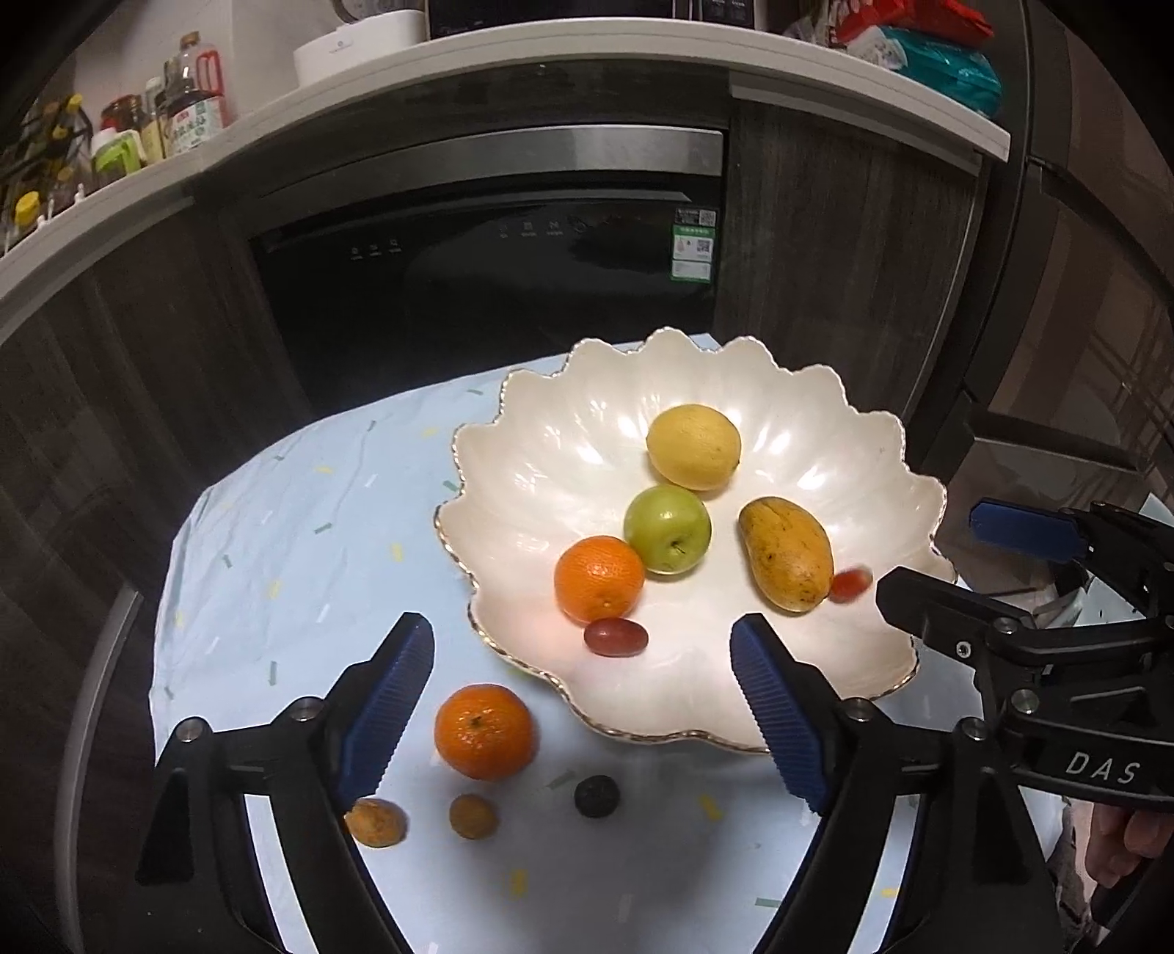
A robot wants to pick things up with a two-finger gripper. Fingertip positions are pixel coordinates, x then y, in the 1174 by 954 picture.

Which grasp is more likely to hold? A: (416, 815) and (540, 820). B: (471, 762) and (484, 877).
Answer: A

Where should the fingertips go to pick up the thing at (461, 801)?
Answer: [[420, 816], [536, 815]]

